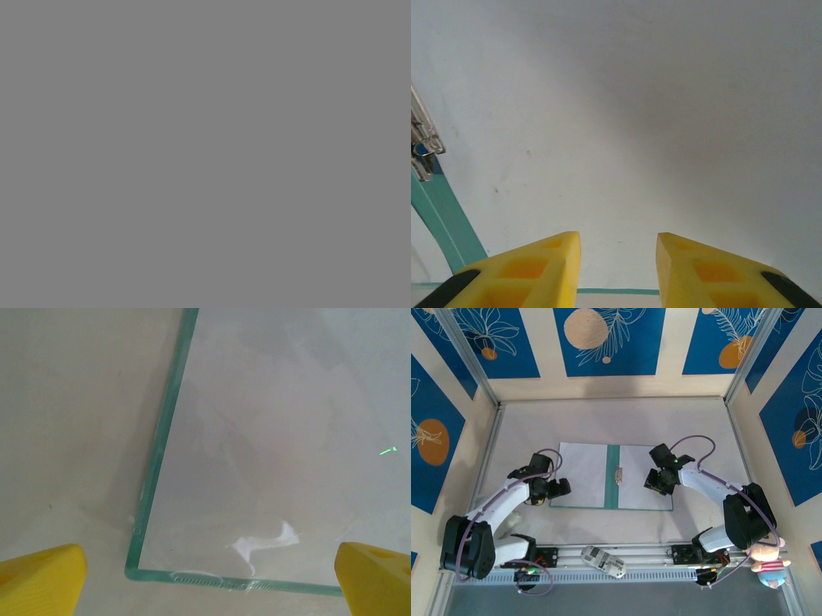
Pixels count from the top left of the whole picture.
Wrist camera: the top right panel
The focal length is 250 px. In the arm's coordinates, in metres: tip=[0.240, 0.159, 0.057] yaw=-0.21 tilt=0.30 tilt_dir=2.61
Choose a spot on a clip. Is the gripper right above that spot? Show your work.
Clip: pixel (424, 144)
Spot straight below the gripper: (642, 187)
Offset right in the image ≈ -0.144 m
Offset up in the image ≈ 0.011 m
Image right, in the arm's axes = (cos(yaw), sin(yaw)) = (cos(-0.21), sin(-0.21)) = (0.978, -0.208)
Image up, in the arm's axes = (-sin(yaw), cos(yaw)) = (0.208, 0.978)
Move = offset right × image right + offset up × image up = -0.144 × (0.978, -0.208) + 0.011 × (0.208, 0.978) = (-0.139, 0.041) m
Target = tip + move = (0.240, 0.159) + (-0.139, 0.041) = (0.101, 0.200) m
Distance to move = √((-0.139)² + 0.041²) = 0.145 m
Lined up (within 0.02 m)? 0.145 ≥ 0.02, so no
